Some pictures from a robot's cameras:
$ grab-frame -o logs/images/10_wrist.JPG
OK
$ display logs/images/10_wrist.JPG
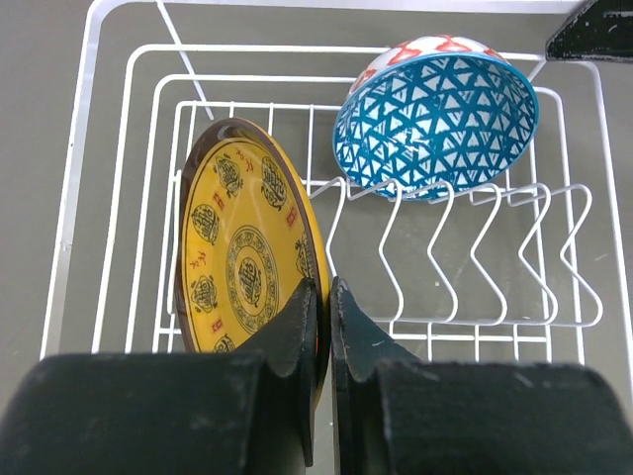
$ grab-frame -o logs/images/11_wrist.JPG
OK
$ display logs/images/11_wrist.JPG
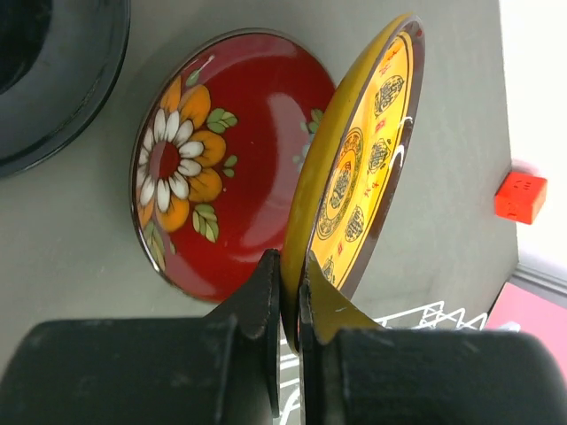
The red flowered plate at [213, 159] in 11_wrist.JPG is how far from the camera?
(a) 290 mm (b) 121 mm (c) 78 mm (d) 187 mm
d
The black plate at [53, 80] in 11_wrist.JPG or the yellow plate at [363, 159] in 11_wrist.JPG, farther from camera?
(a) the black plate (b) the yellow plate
b
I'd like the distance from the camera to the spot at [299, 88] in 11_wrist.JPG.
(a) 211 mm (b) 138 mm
a
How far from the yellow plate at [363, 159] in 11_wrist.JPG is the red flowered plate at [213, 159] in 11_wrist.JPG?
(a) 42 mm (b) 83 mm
b
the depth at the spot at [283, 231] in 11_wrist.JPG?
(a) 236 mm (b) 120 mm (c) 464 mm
a
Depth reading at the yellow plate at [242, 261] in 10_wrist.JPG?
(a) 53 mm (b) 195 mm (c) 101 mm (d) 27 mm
b
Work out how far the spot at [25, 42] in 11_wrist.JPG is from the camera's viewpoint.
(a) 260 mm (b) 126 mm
b
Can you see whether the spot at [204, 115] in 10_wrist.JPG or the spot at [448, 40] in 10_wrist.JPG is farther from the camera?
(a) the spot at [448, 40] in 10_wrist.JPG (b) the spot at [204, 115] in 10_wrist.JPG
b
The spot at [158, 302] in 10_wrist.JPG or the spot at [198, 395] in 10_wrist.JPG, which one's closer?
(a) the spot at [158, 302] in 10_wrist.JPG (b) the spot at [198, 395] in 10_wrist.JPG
b
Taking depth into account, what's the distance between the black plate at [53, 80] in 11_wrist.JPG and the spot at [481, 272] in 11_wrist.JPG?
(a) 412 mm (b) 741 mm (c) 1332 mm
b
